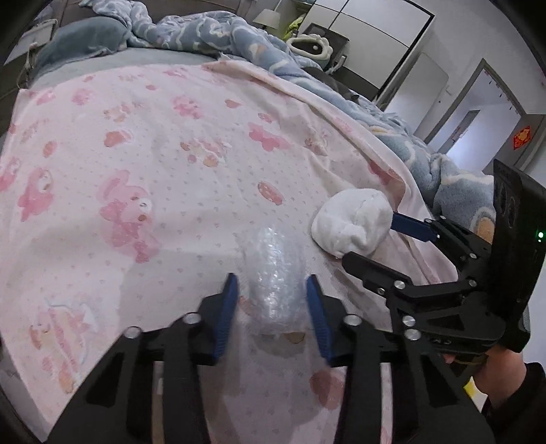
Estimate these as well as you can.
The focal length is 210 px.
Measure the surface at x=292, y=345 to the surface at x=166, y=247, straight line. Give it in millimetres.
Around 100 mm.
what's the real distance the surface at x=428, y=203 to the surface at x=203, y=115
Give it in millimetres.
Straight line: 343 mm.
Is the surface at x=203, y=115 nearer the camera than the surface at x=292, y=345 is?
No
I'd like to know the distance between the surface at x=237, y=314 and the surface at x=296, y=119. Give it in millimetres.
264 mm
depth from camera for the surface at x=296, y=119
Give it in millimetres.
It's 272 mm away.
